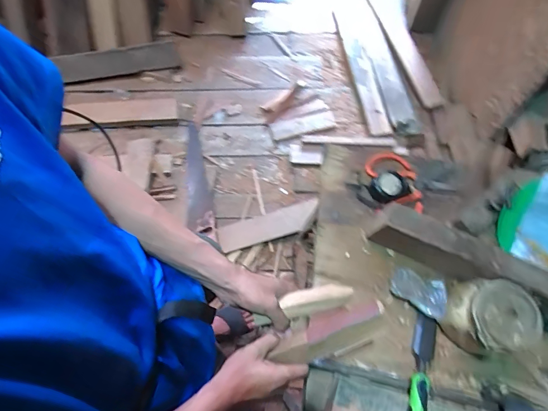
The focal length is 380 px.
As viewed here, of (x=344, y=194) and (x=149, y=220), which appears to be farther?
(x=344, y=194)

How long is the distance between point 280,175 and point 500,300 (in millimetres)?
1119

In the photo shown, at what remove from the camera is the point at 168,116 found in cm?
170.8

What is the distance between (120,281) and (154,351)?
105mm

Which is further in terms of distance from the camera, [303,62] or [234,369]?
[303,62]

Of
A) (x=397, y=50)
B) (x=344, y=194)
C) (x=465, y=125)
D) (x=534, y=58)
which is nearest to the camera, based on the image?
(x=344, y=194)

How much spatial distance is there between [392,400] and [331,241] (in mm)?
278

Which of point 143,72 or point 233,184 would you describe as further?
point 143,72

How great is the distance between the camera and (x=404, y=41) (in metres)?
1.679

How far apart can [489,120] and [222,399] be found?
1292 millimetres

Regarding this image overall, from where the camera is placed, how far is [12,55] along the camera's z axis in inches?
12.60

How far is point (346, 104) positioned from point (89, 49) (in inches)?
47.33

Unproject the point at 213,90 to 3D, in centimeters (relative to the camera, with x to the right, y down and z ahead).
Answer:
(-28.3, -53.7, 176.9)

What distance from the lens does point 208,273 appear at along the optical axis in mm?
502

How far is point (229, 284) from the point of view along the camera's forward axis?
502 millimetres

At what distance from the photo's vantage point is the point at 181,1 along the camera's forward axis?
1811 millimetres

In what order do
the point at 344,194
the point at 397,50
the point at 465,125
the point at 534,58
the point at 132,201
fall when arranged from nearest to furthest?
the point at 132,201 < the point at 344,194 < the point at 534,58 < the point at 465,125 < the point at 397,50

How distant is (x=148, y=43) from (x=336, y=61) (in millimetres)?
884

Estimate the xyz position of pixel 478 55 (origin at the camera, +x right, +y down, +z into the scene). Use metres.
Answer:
(0.802, -0.590, 1.490)

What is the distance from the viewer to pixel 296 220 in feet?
4.887

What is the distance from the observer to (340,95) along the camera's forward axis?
1.732 m

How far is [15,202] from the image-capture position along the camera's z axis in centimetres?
25.8

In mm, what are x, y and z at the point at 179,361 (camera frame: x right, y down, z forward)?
(-118, 194, 474)
